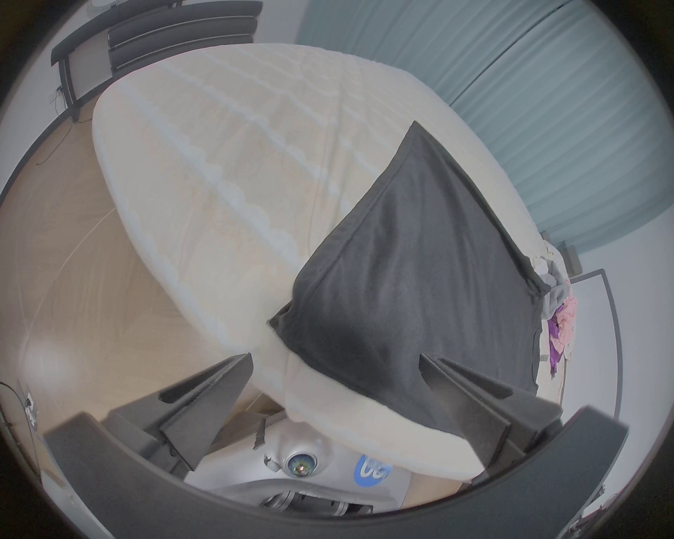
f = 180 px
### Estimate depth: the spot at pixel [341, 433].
It's 12.2 centimetres away.

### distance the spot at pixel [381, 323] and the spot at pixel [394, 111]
41.5 centimetres or so.

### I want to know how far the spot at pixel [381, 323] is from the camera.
That's 13.8 centimetres.

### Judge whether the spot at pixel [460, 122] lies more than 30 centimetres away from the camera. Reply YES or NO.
YES

